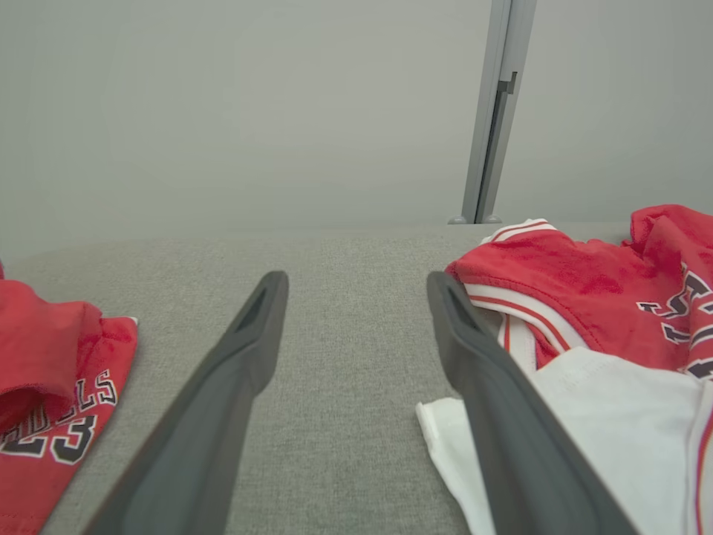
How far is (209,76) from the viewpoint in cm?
58.9

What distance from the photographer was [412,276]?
12.43 inches

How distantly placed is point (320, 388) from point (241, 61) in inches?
22.25

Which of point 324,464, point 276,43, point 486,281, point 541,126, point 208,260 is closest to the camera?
point 324,464

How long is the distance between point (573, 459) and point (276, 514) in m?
0.149

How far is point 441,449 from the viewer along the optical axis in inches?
6.84

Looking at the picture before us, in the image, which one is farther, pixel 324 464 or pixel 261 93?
pixel 261 93

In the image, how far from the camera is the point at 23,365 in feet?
0.546

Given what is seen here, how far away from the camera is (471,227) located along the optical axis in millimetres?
404

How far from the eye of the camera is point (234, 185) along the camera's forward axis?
69.2 cm

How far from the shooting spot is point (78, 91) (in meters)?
0.598

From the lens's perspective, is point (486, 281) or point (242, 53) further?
point (242, 53)

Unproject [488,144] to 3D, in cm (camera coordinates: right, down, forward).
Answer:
(24.7, -23.0, 67.0)

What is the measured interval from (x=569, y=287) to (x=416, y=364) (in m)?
0.128

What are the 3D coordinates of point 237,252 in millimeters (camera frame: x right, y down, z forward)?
(-121, -15, 376)

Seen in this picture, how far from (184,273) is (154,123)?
430 mm

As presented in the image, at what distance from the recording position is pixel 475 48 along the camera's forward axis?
1.867 ft

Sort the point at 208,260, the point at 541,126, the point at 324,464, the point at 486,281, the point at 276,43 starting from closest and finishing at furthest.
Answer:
the point at 324,464, the point at 486,281, the point at 208,260, the point at 276,43, the point at 541,126

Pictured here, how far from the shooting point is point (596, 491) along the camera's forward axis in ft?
0.175

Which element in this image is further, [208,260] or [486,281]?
[208,260]

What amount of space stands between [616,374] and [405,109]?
54.9 centimetres

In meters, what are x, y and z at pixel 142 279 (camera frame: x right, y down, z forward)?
(-0.193, 0.011, 0.334)

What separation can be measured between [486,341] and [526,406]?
1.6cm
